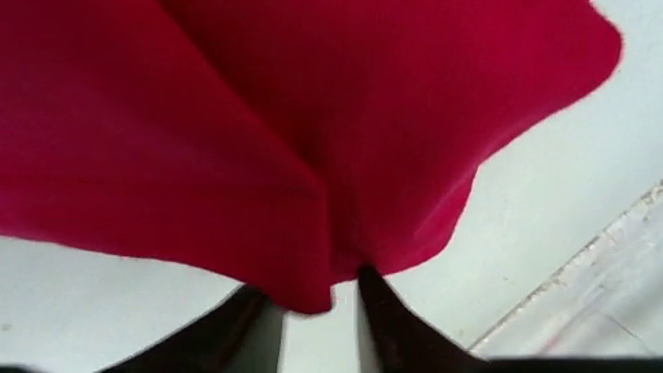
<question>Check whether the end effector's approach axis comes within 30 mm of the maroon cloth at 256,80.</question>
<answer>no</answer>
<question>How deep is the maroon cloth at 256,80 relative to the fingertips, in the gripper's pointing direction? In mm, please. A rough figure will do. Leave out the unit.</question>
<answer>12</answer>
